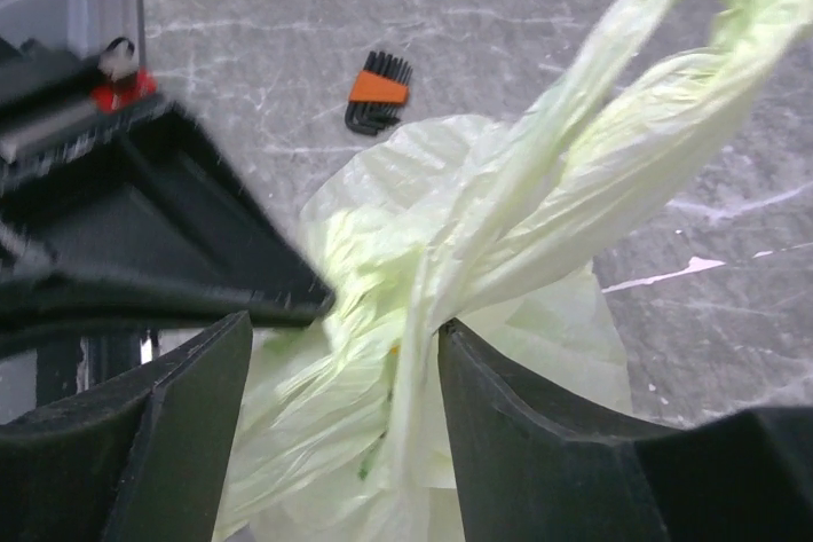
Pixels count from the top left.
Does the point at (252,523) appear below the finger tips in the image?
yes

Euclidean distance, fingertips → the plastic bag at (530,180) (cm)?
approx. 7.0 cm

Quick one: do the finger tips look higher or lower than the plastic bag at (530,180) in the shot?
lower

